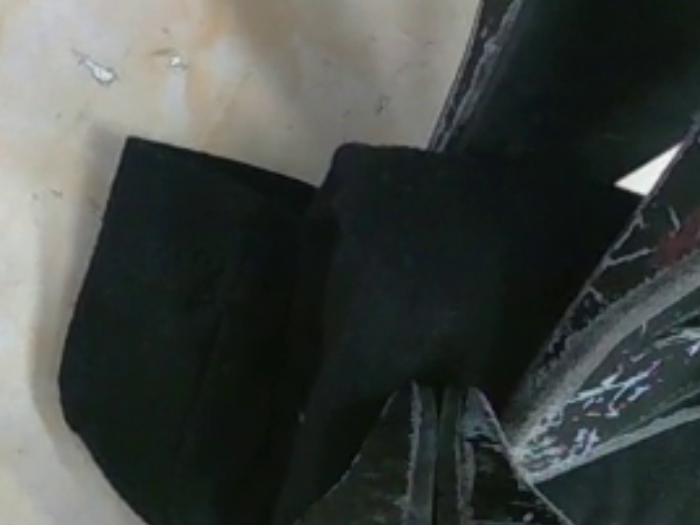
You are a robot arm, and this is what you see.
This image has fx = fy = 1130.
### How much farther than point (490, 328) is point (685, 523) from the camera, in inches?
1.0 in

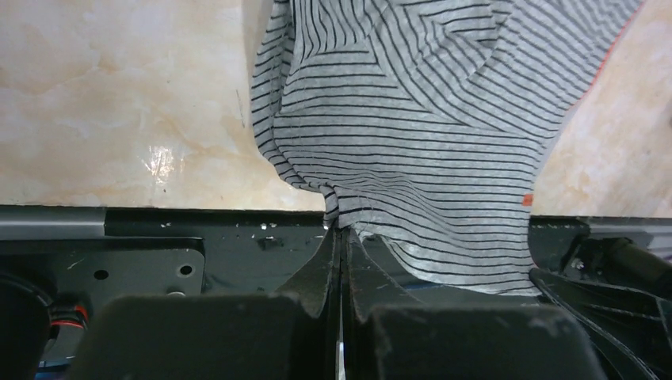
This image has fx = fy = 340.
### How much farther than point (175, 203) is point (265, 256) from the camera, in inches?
1.5 in

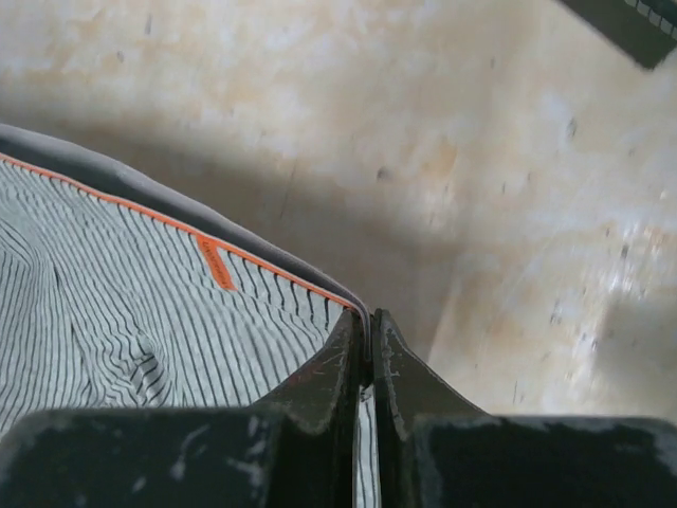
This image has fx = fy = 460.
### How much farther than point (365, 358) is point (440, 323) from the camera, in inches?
3.5 in

